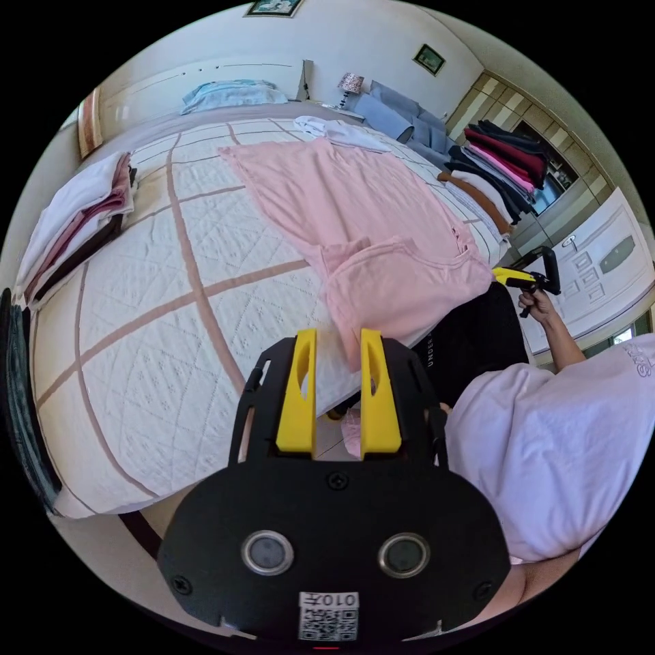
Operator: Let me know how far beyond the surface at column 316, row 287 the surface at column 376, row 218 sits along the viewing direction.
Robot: 7.3 cm
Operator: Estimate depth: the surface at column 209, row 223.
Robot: 18.7 cm
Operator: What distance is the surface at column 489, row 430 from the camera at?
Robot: 19.2 cm
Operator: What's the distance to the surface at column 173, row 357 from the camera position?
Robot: 13.4 cm
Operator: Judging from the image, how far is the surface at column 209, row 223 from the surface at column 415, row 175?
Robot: 64.7 cm
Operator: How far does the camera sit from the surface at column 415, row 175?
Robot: 46.7 cm
